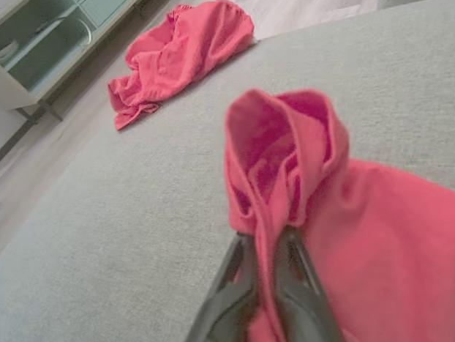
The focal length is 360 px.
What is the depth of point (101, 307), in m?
0.281
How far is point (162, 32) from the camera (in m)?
0.479
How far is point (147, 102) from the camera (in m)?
0.449
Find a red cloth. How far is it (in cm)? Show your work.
Pixel: (202, 34)
Endpoints: (110, 97), (239, 8)
Size in the image = √((239 − 110)² + (97 − 8)²) = 157 px
Real size ≈ 20.2 cm
Depth = focal length × real size ÷ size in the image = 360 × 20.2 ÷ 157 = 46.3 cm
